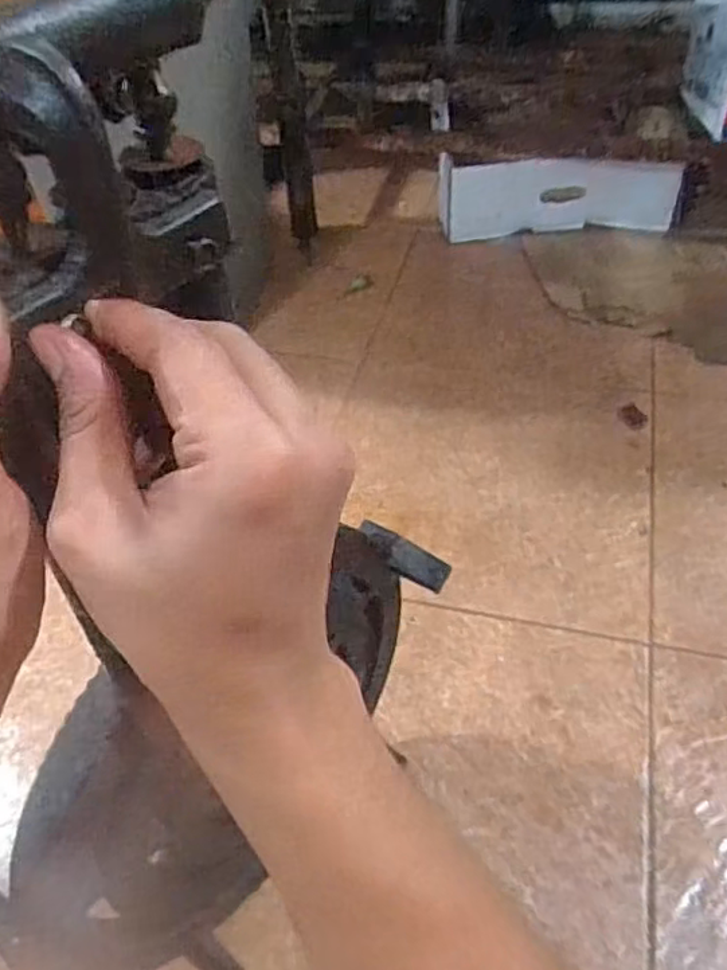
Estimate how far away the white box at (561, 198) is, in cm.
130.5
